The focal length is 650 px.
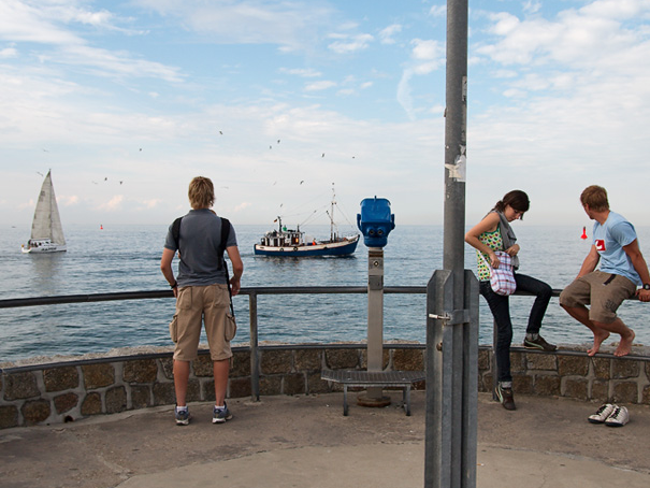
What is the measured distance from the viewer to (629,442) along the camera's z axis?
4735 mm

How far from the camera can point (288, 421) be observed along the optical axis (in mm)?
5204

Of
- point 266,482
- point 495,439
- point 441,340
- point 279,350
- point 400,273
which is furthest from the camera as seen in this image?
point 400,273

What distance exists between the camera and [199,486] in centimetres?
388

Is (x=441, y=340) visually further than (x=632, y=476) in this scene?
No

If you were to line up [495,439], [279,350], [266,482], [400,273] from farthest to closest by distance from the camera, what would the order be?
[400,273] > [279,350] > [495,439] > [266,482]

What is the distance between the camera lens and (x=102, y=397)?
17.5 feet

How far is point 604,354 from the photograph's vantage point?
5651 mm

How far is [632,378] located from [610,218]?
58.1 inches

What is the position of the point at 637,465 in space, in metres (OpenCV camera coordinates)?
(2.02, 1.44, 4.28)

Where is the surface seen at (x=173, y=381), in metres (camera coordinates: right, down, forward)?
(-1.31, 1.18, 5.64)

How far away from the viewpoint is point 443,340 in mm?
2569

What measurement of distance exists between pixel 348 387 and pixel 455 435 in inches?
140

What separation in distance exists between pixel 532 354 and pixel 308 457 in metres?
2.52

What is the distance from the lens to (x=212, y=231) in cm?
508

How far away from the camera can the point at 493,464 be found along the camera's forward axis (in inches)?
168

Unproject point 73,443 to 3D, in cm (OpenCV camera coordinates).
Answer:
(-180, 143, 468)

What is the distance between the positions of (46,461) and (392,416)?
2.64m

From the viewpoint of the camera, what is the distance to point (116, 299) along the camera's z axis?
17.1ft

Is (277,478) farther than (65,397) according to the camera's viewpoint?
No

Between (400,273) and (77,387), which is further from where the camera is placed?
(400,273)

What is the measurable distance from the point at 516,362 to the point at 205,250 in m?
2.98

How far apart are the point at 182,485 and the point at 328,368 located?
7.73ft
